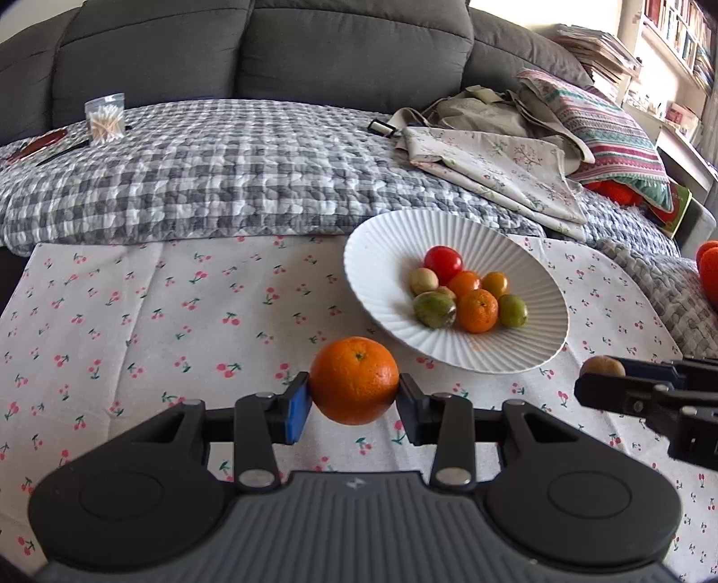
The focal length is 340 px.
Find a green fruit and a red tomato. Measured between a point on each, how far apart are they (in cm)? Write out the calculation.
Green fruit: at (435, 308), depth ≈ 25.7 cm
Red tomato: at (442, 260), depth ≈ 31.1 cm
Gap across the image ≈ 5.0 cm
Depth gap = 31.1 - 25.7 = 5.4 cm
Total distance = √(gap across the image² + depth gap²) = √(5.0² + 5.4²) = 7.4 cm
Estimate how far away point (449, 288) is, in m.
0.302
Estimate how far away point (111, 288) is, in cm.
26.5
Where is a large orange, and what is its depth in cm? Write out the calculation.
Pixel: (352, 373)
Opposite edges: (310, 370), (396, 390)
Size in the image = √((396 - 310)² + (390 - 370)²) = 88 px
Actual size ≈ 3.7 cm
Distance = focal length · actual size / size in the image = 340 · 3.7 / 88 = 14.3 cm
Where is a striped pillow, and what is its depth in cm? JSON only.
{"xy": [624, 163], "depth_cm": 48.0}
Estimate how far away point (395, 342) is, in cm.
27.0
